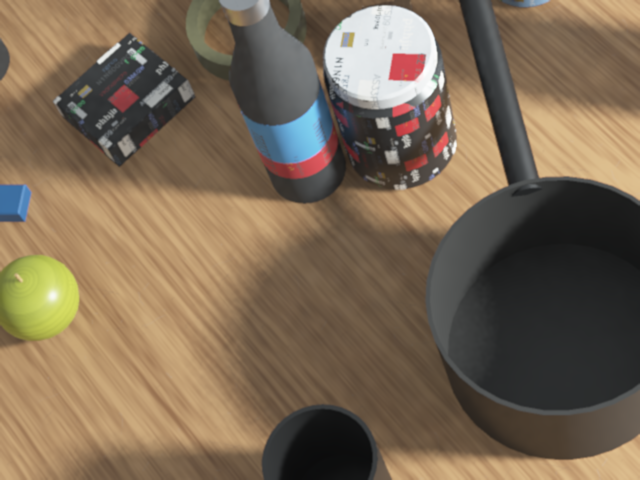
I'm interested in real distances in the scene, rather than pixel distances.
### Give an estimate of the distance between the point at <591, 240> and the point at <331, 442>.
Approx. 0.237 m.

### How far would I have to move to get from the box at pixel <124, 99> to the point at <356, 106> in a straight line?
Approx. 0.231 m.

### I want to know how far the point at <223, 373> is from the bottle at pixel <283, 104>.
Approx. 0.207 m.

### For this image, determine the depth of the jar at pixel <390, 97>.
Approx. 1.006 m.

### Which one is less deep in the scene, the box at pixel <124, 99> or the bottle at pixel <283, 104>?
The bottle.

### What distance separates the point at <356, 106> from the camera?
Approx. 1.024 m.

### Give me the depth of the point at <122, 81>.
Approx. 1.177 m.

